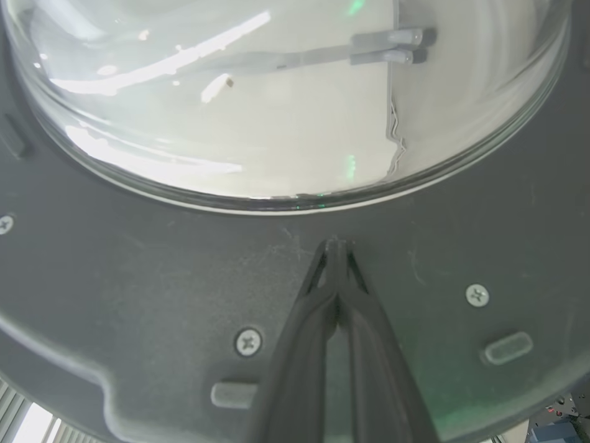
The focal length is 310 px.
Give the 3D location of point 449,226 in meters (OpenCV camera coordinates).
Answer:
(0.066, 0.002, 0.125)

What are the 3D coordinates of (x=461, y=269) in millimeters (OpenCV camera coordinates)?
(66, 19, 114)

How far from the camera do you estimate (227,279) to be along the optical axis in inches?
4.94

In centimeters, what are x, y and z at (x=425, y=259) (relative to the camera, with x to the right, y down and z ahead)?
(5.3, 1.5, 11.9)

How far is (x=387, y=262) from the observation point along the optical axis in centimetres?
12.0

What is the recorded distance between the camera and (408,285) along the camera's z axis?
0.114 metres

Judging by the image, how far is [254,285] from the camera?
122 mm

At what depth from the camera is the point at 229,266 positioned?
12.9 centimetres

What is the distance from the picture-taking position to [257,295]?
120mm

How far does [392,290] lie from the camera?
113mm

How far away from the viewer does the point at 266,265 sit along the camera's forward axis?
12.6cm

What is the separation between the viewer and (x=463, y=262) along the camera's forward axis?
0.115 m
